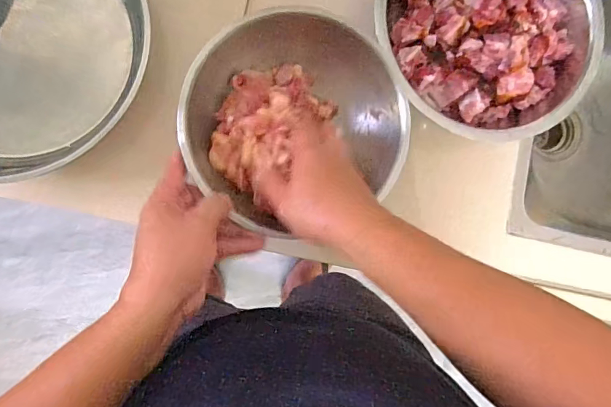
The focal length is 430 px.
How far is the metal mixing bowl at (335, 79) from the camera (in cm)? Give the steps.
Opposite edges: (176, 121), (410, 121)
Physical size ≈ 24.7 cm
Size in the image = 410 − 176 = 234 px
Distance from the camera = focal length × physical size / size in the image = 430 × 24.7 / 234 = 45.4 cm
